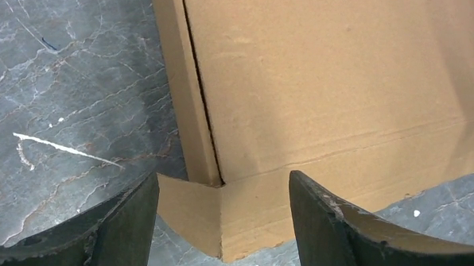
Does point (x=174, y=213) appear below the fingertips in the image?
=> Yes.
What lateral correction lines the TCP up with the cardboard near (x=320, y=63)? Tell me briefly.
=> Should be 0.064 m right.
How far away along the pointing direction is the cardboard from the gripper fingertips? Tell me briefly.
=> 0.079 m along the approach axis.
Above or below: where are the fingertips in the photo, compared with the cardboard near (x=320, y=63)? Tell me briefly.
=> The fingertips appear below the cardboard near (x=320, y=63) in the photo.
